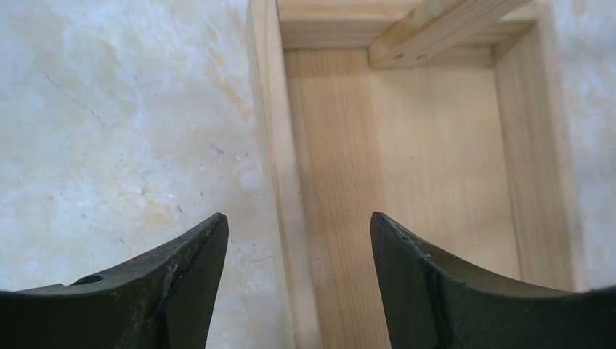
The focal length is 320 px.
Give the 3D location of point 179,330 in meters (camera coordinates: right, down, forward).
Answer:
(-0.038, 0.045, 0.091)

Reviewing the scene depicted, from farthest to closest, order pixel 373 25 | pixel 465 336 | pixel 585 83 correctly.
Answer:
pixel 585 83, pixel 373 25, pixel 465 336

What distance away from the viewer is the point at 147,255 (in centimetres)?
9.1

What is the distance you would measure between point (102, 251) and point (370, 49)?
24.4 centimetres

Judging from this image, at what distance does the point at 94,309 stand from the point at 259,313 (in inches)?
7.63

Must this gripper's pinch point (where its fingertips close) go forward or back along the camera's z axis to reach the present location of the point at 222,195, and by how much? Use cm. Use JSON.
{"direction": "forward", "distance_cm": 8.0}

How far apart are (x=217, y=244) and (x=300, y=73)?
160mm

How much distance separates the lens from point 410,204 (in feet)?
0.87

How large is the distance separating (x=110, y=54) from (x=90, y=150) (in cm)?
6.7

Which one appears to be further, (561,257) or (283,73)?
(561,257)

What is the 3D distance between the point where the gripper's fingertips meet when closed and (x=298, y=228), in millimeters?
41

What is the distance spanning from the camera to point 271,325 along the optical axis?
0.23 m

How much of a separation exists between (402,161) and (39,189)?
0.26 m

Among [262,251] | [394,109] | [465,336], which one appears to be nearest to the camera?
[465,336]

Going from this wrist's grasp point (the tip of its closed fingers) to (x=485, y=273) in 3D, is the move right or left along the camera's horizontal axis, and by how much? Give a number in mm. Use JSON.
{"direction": "right", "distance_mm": 51}

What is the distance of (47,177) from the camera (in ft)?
0.66

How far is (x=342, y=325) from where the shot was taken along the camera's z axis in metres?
0.25

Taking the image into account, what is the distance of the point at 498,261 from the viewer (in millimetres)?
280

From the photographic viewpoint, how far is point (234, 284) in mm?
228

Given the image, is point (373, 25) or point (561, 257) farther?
point (561, 257)

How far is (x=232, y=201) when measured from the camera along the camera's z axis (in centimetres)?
23.0

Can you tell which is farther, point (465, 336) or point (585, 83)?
point (585, 83)

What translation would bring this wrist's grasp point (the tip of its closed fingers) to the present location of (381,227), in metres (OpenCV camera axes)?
(0.035, 0.001, -0.014)

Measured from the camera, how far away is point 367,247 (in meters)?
0.25

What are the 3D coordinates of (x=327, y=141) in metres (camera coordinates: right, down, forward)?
(0.015, -0.028, 0.249)

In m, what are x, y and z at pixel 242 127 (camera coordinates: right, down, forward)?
(-0.049, -0.036, 0.234)

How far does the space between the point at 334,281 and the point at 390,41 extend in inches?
7.23
